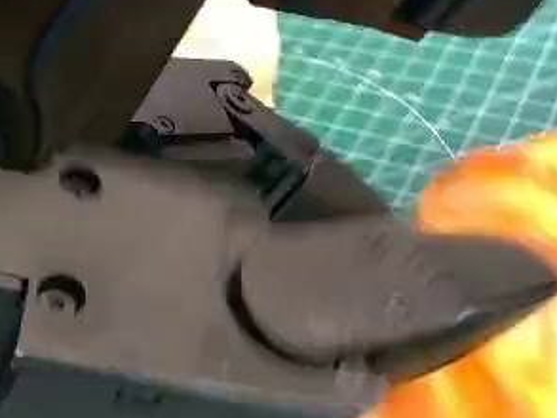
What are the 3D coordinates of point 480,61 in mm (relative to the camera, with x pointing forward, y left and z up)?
(241, -64, 47)

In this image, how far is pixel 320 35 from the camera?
0.860 ft

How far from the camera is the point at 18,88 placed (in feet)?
0.22

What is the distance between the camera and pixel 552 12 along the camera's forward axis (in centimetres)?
25.5

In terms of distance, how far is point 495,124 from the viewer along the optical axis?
0.22m

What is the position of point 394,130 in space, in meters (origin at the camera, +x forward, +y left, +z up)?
(0.225, -0.034, 0.023)

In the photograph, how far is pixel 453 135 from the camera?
0.719 feet

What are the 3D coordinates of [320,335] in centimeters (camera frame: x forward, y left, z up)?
(7.4, -0.4, -1.2)

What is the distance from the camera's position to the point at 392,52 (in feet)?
0.82

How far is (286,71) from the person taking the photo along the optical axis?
250mm

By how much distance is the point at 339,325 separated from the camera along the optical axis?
74 mm

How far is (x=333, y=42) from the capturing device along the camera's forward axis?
25.8cm
